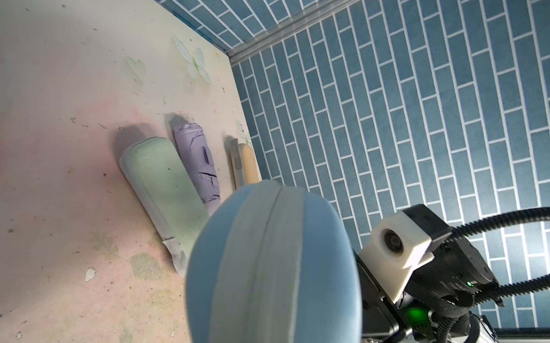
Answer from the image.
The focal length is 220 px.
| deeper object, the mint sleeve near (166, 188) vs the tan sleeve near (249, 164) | tan sleeve |
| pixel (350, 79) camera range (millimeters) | 667 |
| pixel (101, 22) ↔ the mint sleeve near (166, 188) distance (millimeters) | 238 |
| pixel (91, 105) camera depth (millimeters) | 264 |
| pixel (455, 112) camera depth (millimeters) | 603 |
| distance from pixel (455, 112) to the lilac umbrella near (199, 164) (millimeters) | 671 |
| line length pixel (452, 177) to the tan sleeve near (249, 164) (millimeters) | 570 |
